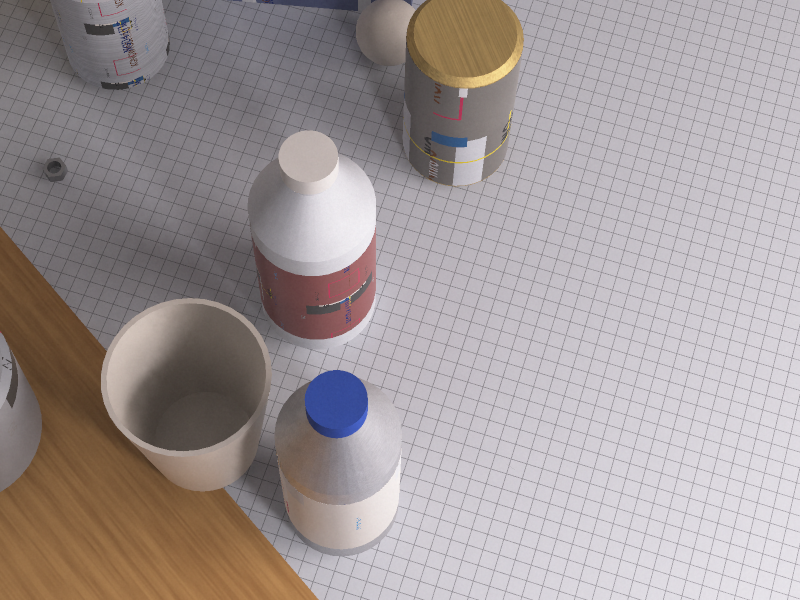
- From the viewpoint of this shot, is pixel <319, 506> under 35 centimeters away? Yes or no?
- No.
- Along the viewing direction, how far away is the ball seen at <384, 31>? Report lengths in centimetres.
- The camera is 98.8 centimeters from the ball seen at <384, 31>.
- Please tell me whether the nut seen at <52, 164> or the bottle seen at <314, 242> is farther from the camera.
- The nut.
- How much distance separates the camera from pixel <302, 272>? Report lengths in centimetres.
- 84.5 centimeters or so.
- Quick one: depth of pixel <237, 403>? Report lengths in centimetres.
- That's 92.0 centimeters.
- what is distance of pixel <268, 327> to the camera
Report lengths in centimetres.
- The camera is 94.6 centimeters from pixel <268, 327>.
- Guess how far pixel <570, 395> is from the lens. Report lengths in centimetres.
- The depth is 93.1 centimeters.
